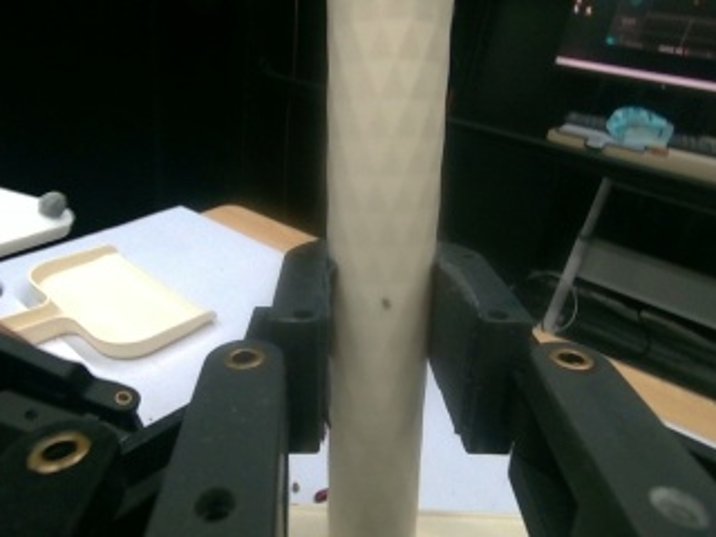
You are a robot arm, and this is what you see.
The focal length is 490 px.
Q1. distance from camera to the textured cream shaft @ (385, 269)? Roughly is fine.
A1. 9 cm

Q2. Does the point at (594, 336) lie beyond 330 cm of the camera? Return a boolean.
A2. false

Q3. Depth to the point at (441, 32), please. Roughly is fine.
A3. 9 cm

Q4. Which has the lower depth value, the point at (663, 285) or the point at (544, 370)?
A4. the point at (544, 370)

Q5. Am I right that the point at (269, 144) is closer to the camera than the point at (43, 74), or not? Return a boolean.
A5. false

